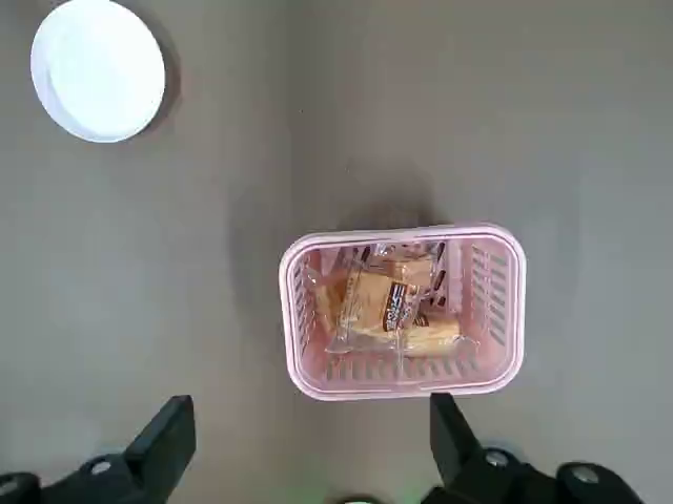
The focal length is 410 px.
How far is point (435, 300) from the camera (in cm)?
59.3
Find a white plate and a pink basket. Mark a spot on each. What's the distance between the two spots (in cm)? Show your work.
White plate: at (97, 62), depth ≈ 56.3 cm
Pink basket: at (482, 288), depth ≈ 53.9 cm
Offset in the image plane ≈ 61.3 cm
Depth offset = 56.3 − 53.9 = 2.4 cm
Total distance = √(offset in the image plane² + depth offset²) = √(61.3² + 2.4²) = 61.3 cm
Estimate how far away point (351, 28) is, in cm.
54.6
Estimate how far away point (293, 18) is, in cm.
54.6
